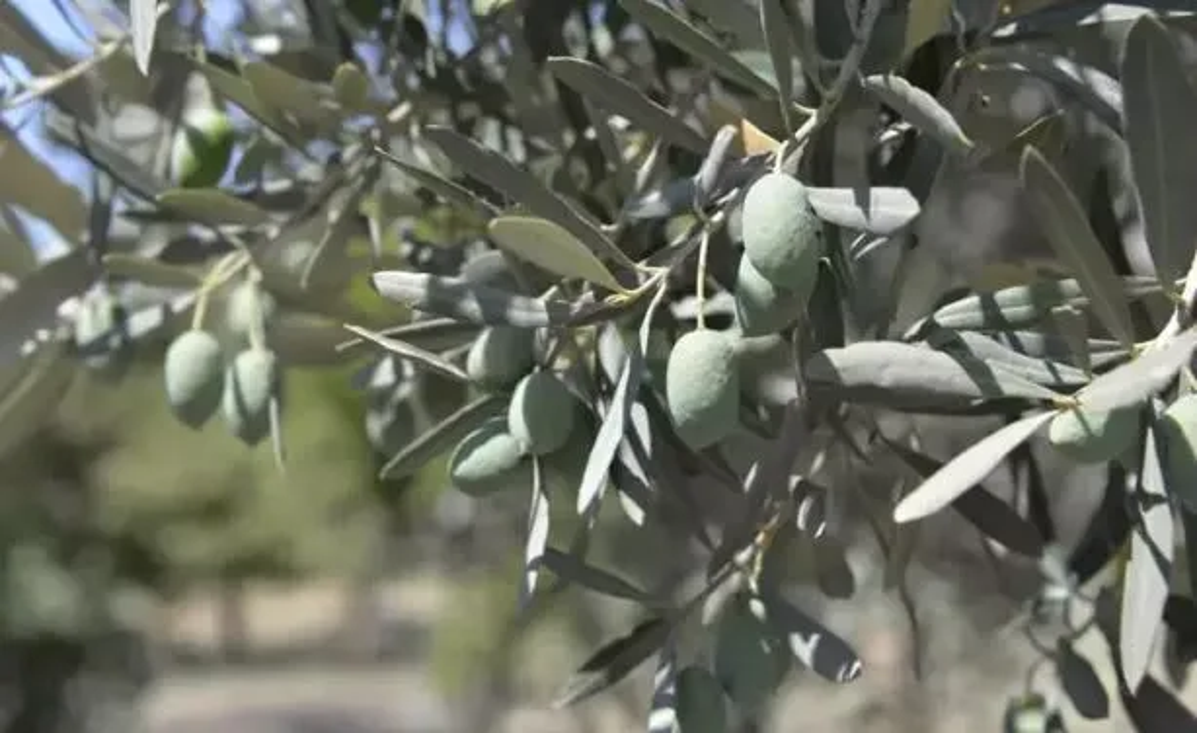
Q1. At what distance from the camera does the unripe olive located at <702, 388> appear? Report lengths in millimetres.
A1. The camera is separated from the unripe olive located at <702, 388> by 522 mm.

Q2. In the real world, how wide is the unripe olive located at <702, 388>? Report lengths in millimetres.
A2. The real-world width of the unripe olive located at <702, 388> is close to 14 mm.

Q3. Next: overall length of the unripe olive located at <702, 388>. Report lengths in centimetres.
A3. The span of the unripe olive located at <702, 388> along its longest direction is 2.3 cm.

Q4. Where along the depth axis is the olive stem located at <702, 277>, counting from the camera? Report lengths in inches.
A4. In camera coordinates, the olive stem located at <702, 277> has a depth of 21.4 in.

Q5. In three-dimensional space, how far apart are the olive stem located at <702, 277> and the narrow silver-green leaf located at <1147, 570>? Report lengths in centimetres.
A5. Straight-line distance, the olive stem located at <702, 277> to the narrow silver-green leaf located at <1147, 570>: 10.6 cm.

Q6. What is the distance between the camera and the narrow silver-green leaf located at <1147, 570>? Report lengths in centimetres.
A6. From the viewpoint of this photo, the narrow silver-green leaf located at <1147, 570> is 51.8 cm away.

